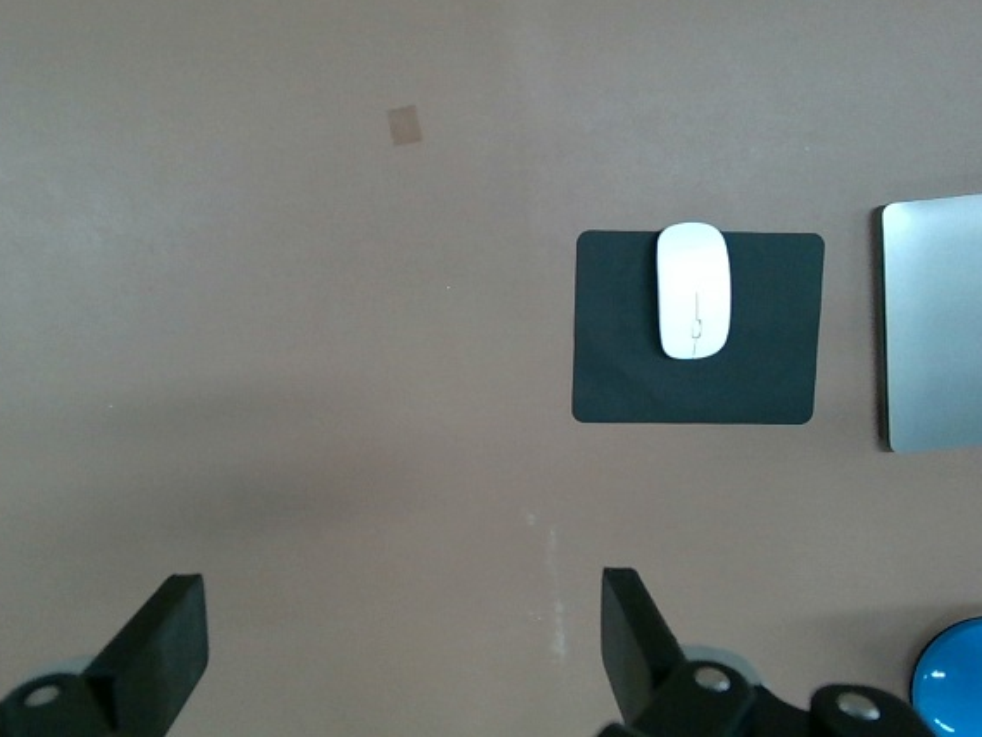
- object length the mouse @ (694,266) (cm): 11
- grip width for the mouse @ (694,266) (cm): 6
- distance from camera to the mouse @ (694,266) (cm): 54
